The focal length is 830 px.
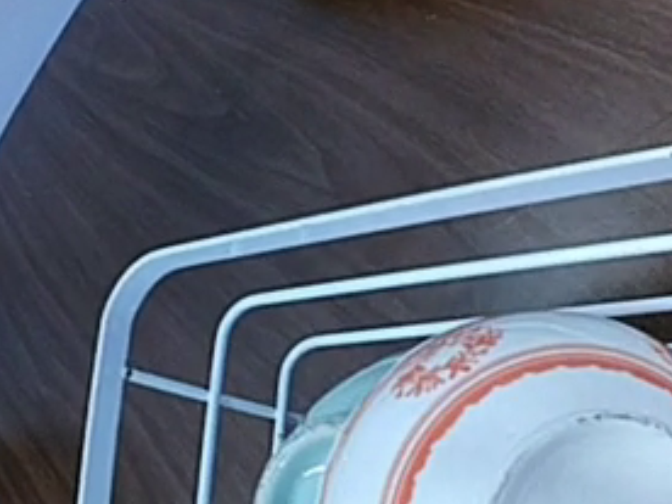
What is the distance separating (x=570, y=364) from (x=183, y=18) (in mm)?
396

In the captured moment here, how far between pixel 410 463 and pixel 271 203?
0.237 meters

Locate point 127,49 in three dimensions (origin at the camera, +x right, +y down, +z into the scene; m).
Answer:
(-0.137, -0.133, 0.524)

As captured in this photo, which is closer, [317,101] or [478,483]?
[478,483]

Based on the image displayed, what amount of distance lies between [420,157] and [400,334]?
0.255 ft

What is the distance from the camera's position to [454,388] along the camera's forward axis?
0.544ft

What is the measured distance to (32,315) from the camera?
48.8 cm

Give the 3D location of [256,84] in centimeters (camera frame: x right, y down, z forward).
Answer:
(-4.1, -8.7, 42.2)

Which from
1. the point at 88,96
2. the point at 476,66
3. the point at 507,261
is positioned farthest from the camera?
the point at 88,96

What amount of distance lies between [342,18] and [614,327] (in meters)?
0.266

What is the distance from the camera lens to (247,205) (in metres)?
0.394

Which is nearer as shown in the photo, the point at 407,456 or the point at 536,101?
the point at 407,456

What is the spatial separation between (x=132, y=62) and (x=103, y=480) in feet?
1.154

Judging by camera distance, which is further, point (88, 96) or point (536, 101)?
point (88, 96)

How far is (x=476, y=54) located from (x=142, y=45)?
25.9 centimetres

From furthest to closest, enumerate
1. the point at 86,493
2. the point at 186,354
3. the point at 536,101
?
the point at 186,354 → the point at 536,101 → the point at 86,493

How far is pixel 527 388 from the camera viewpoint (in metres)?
0.159

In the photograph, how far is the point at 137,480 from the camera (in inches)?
14.94

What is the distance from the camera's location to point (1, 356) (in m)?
0.499

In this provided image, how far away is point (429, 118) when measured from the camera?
341 mm

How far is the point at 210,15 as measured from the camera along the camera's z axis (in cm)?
47.4

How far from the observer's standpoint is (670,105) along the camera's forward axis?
27.4 cm

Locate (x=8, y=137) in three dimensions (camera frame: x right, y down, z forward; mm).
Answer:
(-251, -90, 599)
